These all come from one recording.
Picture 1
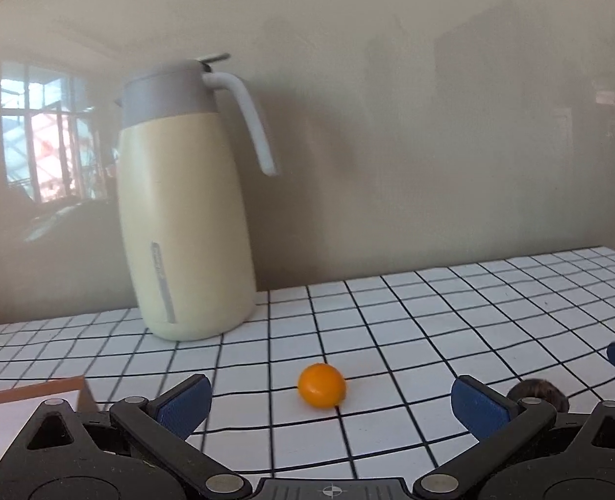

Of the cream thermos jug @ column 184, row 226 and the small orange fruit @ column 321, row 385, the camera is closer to the small orange fruit.
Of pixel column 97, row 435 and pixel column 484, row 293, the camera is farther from pixel column 484, row 293.
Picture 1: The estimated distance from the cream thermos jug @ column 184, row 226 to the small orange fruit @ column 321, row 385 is 18.9cm.
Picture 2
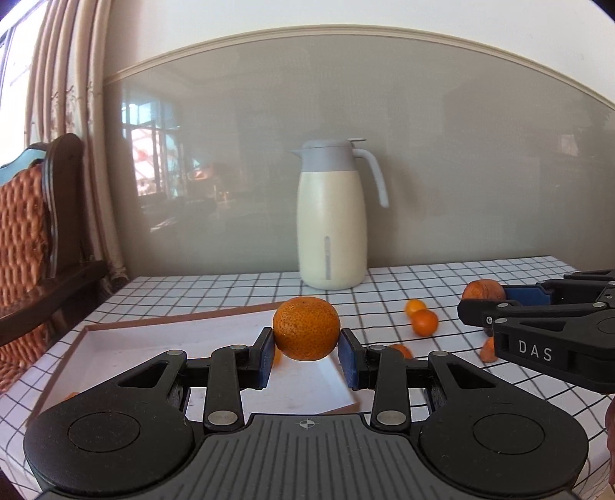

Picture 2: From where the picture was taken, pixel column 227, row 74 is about 53.7cm away.
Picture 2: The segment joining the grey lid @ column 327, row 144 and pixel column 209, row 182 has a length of 30.3cm.
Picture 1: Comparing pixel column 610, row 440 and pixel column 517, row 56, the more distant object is pixel column 517, row 56.
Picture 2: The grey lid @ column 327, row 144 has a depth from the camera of 46.2cm.
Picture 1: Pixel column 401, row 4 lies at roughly 40.8cm from the camera.
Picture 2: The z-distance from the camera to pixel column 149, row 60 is 51.0cm.
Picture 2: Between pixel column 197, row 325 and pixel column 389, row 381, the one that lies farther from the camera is pixel column 197, row 325.
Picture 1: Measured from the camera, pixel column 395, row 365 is 28.1cm away.
